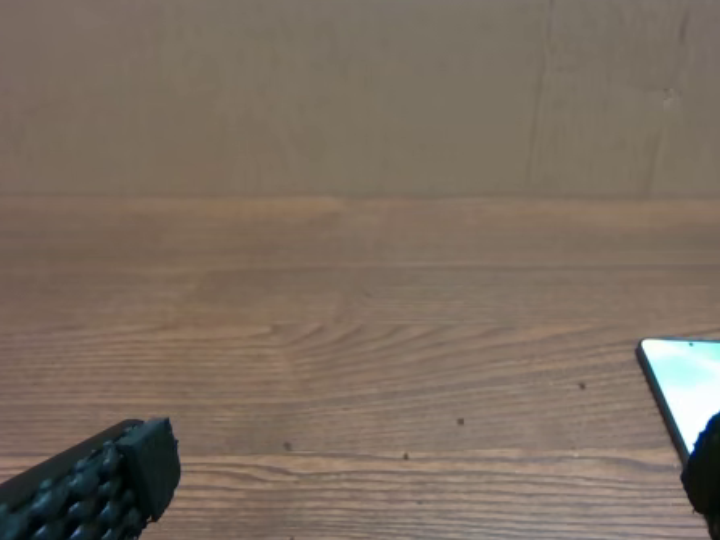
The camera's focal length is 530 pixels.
**Is the surface at (429, 468) further away from the camera than the surface at (435, 73)? True or false?**
false

**Okay, the surface at (210, 136) versus the surface at (387, 465): which one's closer to the camera?**
Of the surface at (210, 136) and the surface at (387, 465), the camera is closer to the surface at (387, 465).

**Calculate the distance from the surface at (210, 136) to the surface at (435, 73).**
As the crow flies, the surface at (210, 136) to the surface at (435, 73) is 26.6 cm.

**Work out whether the surface at (504, 215) or the surface at (363, 336) is the more distant one.**
Between the surface at (504, 215) and the surface at (363, 336), the one lying at greater depth is the surface at (504, 215).

**Please report the distance between the lens and the surface at (682, 144).**
The camera depth at the surface at (682, 144) is 56.8 cm.

**How far is the surface at (504, 215) to the surface at (682, 144)?**
The surface at (682, 144) lies at a distance from the surface at (504, 215) of about 22.8 cm.

